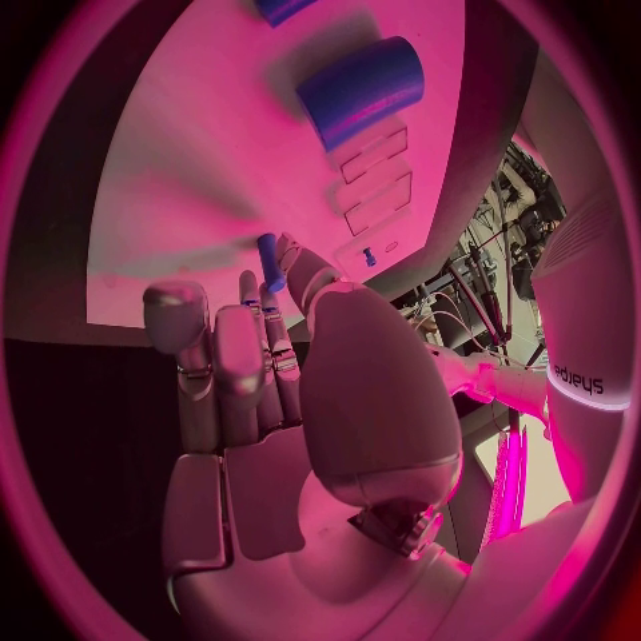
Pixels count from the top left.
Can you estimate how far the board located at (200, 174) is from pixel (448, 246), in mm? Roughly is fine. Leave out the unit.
517
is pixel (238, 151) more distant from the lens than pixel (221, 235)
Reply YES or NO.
NO.
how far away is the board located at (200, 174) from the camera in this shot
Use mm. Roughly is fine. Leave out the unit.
83
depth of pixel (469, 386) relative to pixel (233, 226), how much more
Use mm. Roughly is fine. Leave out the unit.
240
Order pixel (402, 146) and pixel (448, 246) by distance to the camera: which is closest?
pixel (402, 146)
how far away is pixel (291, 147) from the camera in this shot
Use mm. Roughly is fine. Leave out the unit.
95
